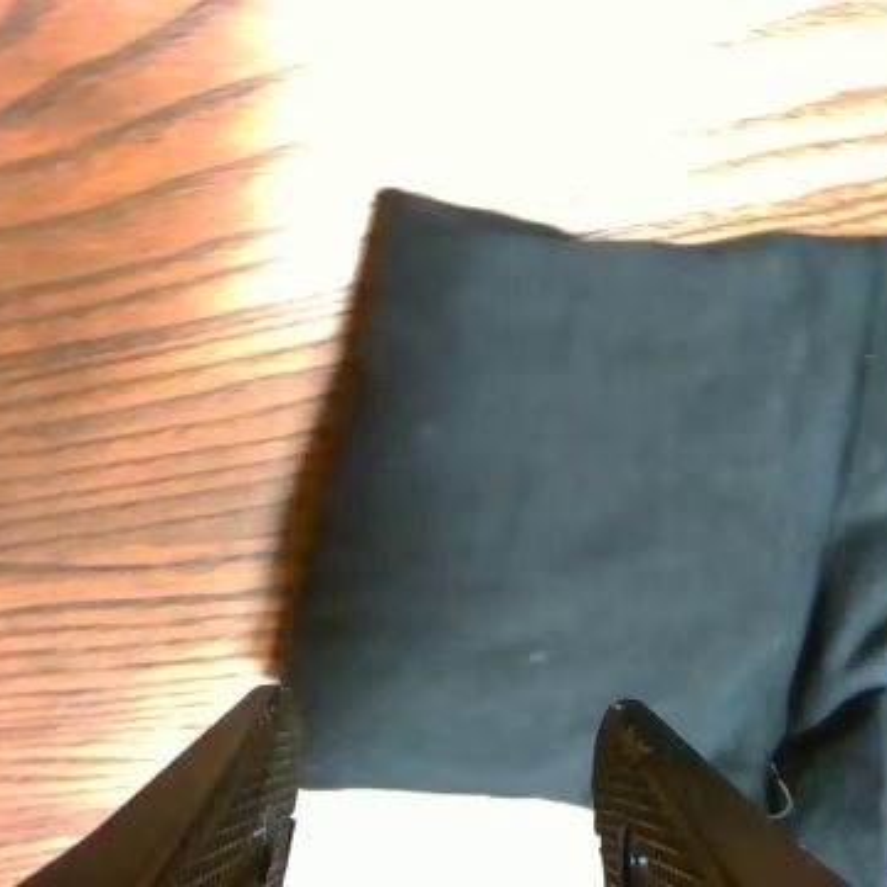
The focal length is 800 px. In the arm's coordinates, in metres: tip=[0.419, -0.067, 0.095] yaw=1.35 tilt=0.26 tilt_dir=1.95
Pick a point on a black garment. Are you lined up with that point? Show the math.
Black garment: at (656, 506)
Going straight down, the gripper lands at: (359, 460)
Offset right in the picture ~ 0.077 m
Offset up in the picture ~ -0.016 m
Picture right, in the arm's axes = (cos(yaw), sin(yaw)) = (cos(1.35), sin(1.35)) = (0.219, 0.976)
Picture up, in the arm's axes = (-sin(yaw), cos(yaw)) = (-0.976, 0.219)
Move = offset right * picture right + offset up * picture up = 0.077 * (0.219, 0.976) + (-0.016) * (-0.976, 0.219) = (0.032, 0.072) m
New position = tip + move = (0.419, -0.067) + (0.032, 0.072) = (0.451, 0.005) m
Distance to move = sqrt(0.032**2 + 0.072**2) = 0.079 m
Lined up (within 0.02 m)? 0.079 >= 0.02, so no
